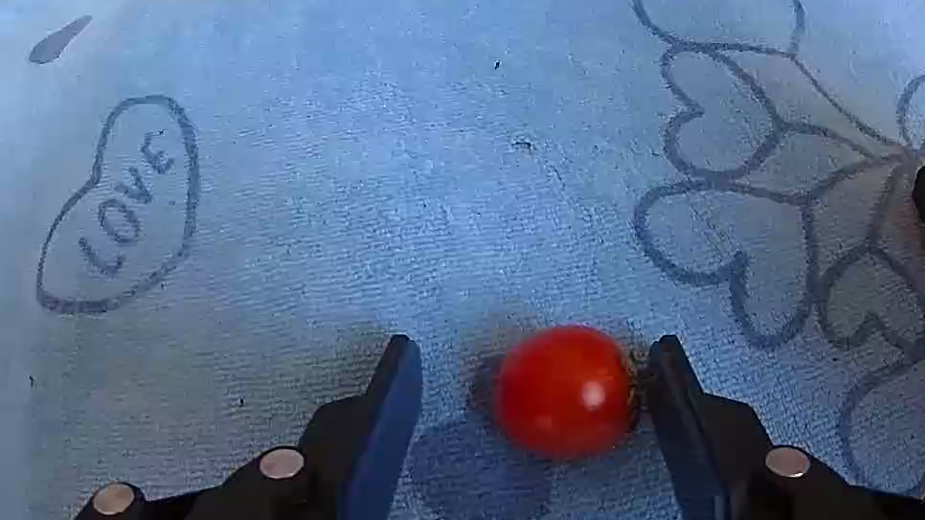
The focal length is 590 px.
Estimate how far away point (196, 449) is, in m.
0.109
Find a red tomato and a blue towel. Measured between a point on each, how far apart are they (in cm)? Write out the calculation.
Red tomato: pixel (565, 387), depth ≈ 10.4 cm
Blue towel: pixel (129, 145), depth ≈ 15.8 cm
Gap in the image plane ≈ 14.5 cm
Depth gap = 15.8 - 10.4 = 5.4 cm
Total distance = √(gap in the image plane² + depth gap²) = √(14.5² + 5.4²) = 15.5 cm
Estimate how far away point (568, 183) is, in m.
0.156
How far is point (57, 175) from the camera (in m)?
0.149
